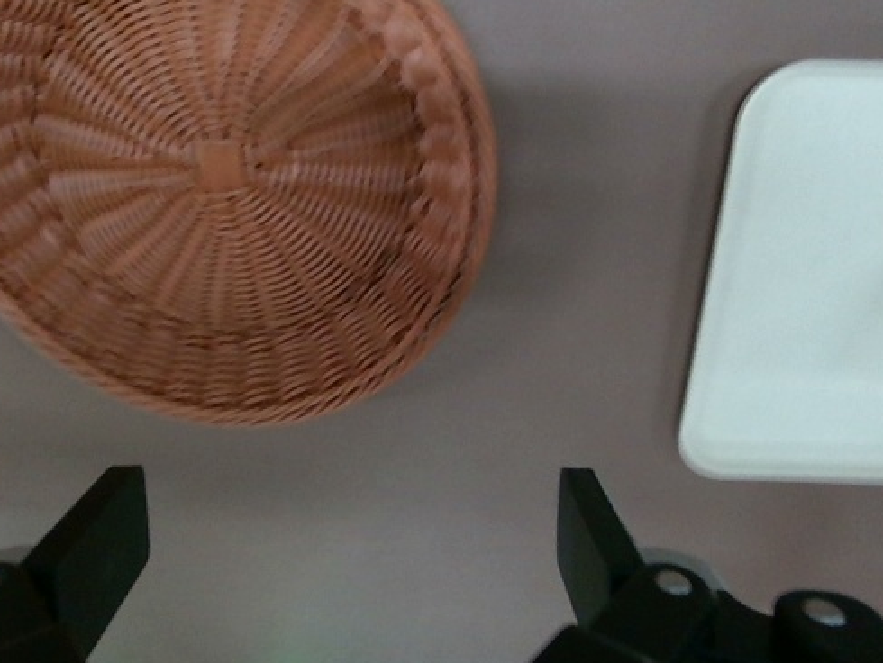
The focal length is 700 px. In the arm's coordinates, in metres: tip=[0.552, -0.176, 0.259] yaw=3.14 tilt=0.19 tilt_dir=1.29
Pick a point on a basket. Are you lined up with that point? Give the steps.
Basket: at (208, 130)
Where the gripper would land: (408, 196)
Gap right in the picture: about -0.111 m
Gap up in the picture: about 0.037 m
Picture right, in the arm's axes = (cos(yaw), sin(yaw)) = (cos(3.14), sin(3.14)) = (-1.000, 0.002)
Picture up, in the arm's axes = (-sin(yaw), cos(yaw)) = (-0.002, -1.000)
Move = gap right * picture right + gap up * picture up = -0.111 * (-1.000, 0.002) + 0.037 * (-0.002, -1.000) = (0.111, -0.037) m
Goal = tip + move = (0.552, -0.176) + (0.111, -0.037) = (0.663, -0.213) m
Distance to move = sqrt(0.111^2 + (-0.037)^2) = 0.117 m
Lined up (within 0.02 m)? 0.117 >= 0.02, so no
